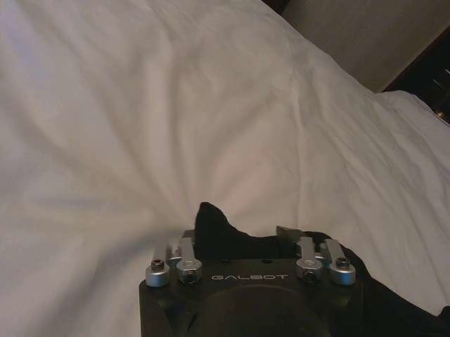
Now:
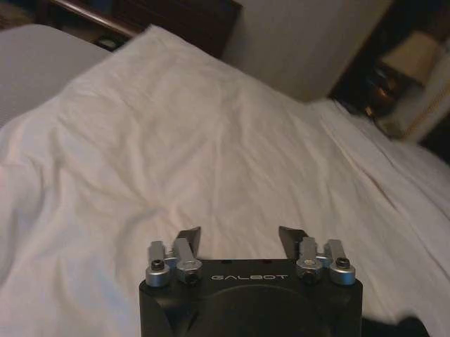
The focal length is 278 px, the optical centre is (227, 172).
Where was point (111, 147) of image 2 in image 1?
[112, 65]
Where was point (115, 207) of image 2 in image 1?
[86, 196]
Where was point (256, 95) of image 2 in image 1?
[327, 64]
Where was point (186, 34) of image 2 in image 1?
out of view
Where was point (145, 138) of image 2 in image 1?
[180, 69]
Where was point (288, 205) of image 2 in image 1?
[408, 231]
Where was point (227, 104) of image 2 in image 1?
[298, 62]
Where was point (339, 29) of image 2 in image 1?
[413, 15]
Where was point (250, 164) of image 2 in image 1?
[343, 150]
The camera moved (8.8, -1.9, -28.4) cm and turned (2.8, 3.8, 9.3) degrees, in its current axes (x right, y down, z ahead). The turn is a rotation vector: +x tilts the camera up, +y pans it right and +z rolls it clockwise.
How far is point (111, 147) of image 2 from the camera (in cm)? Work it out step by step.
Match in image 1: (112, 65)
Lens distortion: small
Without the rotation = (112, 65) rotated by (-2.8, -3.8, -9.3) degrees = (77, 99)
Parallax in y = 99 - 147 = -48 px
Pixels from centre = 99 - 172 = -73 px
Depth = (focal length * move down - pixels from centre * move ahead) / parallax = (278 * (-1.9) - (-73) * (-28.4)) / (-48) = (-528.2 - 2073.2) / (-48) = -2601.4 / (-48) = 54.2 cm
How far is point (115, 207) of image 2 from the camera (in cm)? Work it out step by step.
Match in image 1: (86, 196)
Lens distortion: small
Without the rotation = (86, 196) rotated by (-2.8, -3.8, -9.3) degrees = (68, 236)
Parallax in x = 68 - 115 = -47 px
Pixels from centre = 68 - 227 = -159 px
Depth = (focal length * move right - pixels from centre * move ahead) / parallax = (278 * 8.8 - (-159) * (-28.4)) / (-47) = (2446.4 - 4515.6) / (-47) = -2069.2 / (-47) = 44.0 cm
